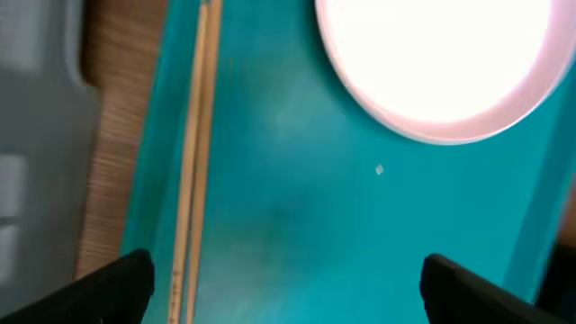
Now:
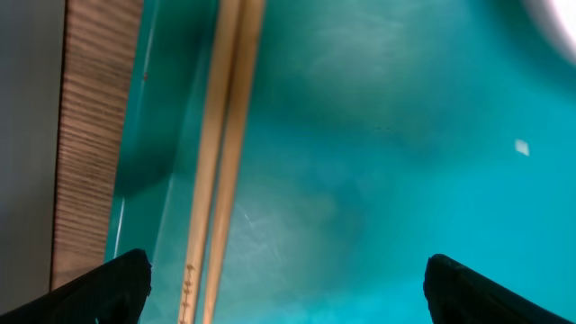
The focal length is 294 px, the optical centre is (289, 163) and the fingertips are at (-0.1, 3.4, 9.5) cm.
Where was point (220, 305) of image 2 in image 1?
[198, 303]
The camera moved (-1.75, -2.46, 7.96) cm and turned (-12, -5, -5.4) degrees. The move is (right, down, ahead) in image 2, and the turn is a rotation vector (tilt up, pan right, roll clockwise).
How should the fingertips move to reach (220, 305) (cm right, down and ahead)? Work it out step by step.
Match in image 1: (198, 303)
Lens distortion: small
With the camera's turn undone = (198, 303) rotated by (12, 5, 5.4) degrees = (222, 224)
Parallax in y = 224 - 305 = -81 px
Pixels from centre = 224 - 163 = 61 px
Depth = (focal length * move down - pixels from centre * move ahead) / parallax = (294 * (-2.46) - 61 * 7.96) / (-81) = (-723.24 - 485.56) / (-81) = -1208.8 / (-81) = 14.9 cm
Right of the camera = (x - centre x) * depth / focal length = (220 - 289) * 14.9 / 294 = -3.5 cm
Down from the camera = (y - centre y) * depth / focal length = (305 - 163) * 14.9 / 294 = 7.2 cm
Offset = (right, down, depth) - fingertips = (-3.5, 7.2, 14.9) - (-0.1, 3.4, 9.5) = (-3.4, 3.8, 5.4) cm
Would closing now pinch that exact spot? no
